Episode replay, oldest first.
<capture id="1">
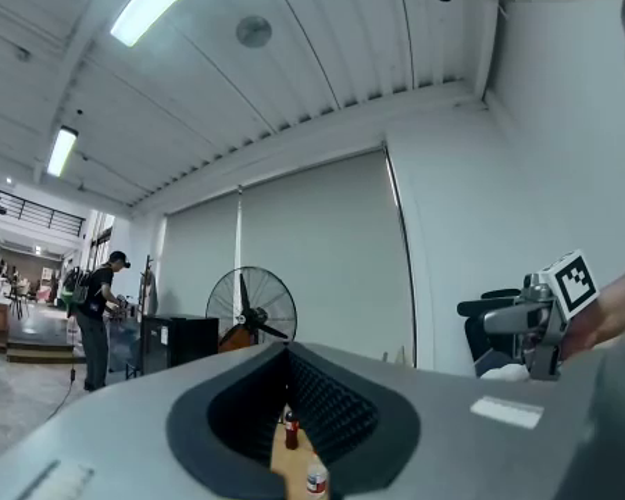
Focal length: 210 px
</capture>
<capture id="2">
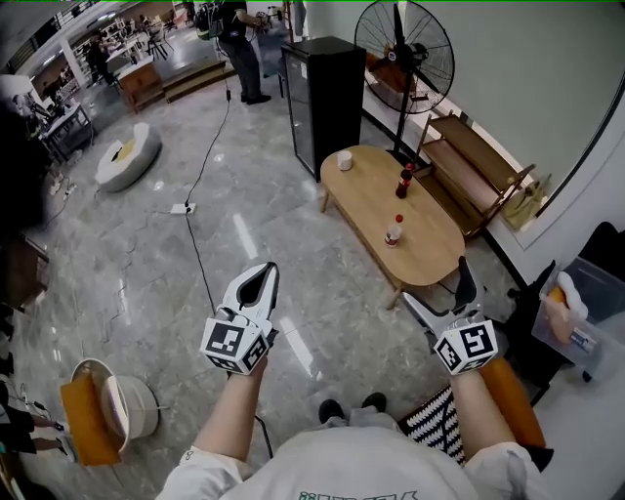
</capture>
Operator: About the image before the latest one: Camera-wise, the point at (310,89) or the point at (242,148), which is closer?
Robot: The point at (310,89).
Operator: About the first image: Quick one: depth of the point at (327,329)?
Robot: Roughly 5.9 feet from the viewpoint.
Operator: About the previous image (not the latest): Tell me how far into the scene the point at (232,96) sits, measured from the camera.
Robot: Around 4.9 feet.
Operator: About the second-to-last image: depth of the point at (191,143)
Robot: The depth is 6.5 feet.
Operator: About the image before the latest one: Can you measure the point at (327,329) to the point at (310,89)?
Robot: About 6.9 feet, straight-line.
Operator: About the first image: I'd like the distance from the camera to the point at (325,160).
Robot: About 6.8 feet.
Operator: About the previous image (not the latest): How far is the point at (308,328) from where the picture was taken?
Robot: The depth is 6.0 feet.
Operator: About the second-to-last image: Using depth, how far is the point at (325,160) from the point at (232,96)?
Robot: It comes to 3.6 feet.
